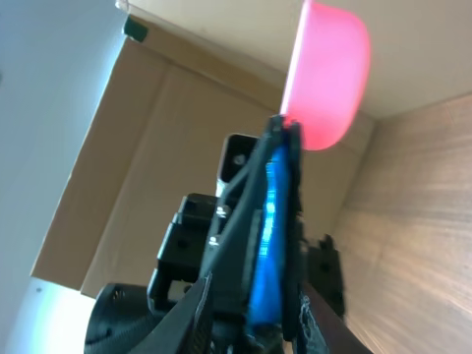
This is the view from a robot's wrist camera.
* **the pink scoop depth from viewpoint:** 5.3 inches
* **lateral gap to the pink scoop:** right: 1.3 inches
* **the pink scoop up/down from approach axis (gripper frame):** up: 2.3 inches
